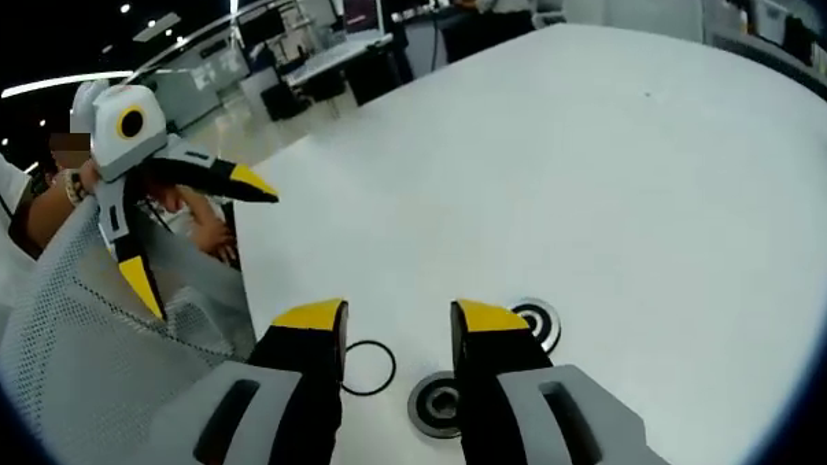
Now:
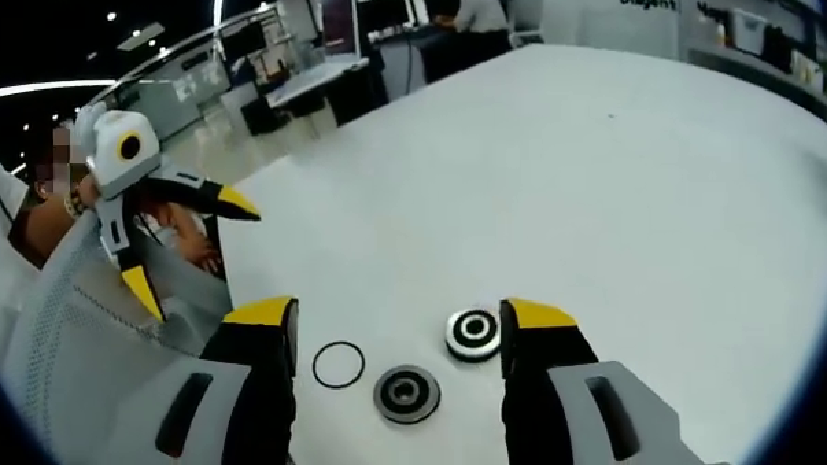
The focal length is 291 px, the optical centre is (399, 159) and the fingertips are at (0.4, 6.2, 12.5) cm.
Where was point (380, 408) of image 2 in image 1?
[414, 420]
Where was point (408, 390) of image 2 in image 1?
[448, 401]
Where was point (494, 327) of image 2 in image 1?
[547, 324]
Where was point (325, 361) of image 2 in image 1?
[350, 363]
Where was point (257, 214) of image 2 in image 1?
[274, 195]
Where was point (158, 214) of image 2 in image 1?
[165, 198]
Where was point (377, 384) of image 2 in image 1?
[413, 393]
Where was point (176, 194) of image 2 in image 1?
[185, 175]
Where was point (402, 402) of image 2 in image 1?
[441, 415]
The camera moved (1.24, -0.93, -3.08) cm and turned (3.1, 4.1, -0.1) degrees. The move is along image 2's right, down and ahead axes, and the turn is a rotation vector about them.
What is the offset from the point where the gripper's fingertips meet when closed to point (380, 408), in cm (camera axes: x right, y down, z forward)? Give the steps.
Match in image 1: (414, 420)
Lens distortion: too large to triangulate
Estimated depth ≈ 13.1 cm
Right of the camera ≈ -1.2 cm
Down from the camera ≈ 15.4 cm
Offset = (right, down, depth) - fingertips = (-1.2, 15.4, 13.1) - (0.4, 6.2, 12.5) = (-1.6, 9.2, 0.6) cm
Would closing now pinch that exact spot? no
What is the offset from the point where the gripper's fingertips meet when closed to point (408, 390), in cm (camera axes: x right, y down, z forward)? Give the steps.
Match in image 1: (448, 401)
Lens distortion: too large to triangulate
Estimated depth ≈ 13.8 cm
Right of the camera ≈ 0.5 cm
Down from the camera ≈ 14.2 cm
Offset = (right, down, depth) - fingertips = (0.5, 14.2, 13.8) - (0.4, 6.2, 12.5) = (0.1, 8.0, 1.3) cm
Would closing now pinch that exact spot? no
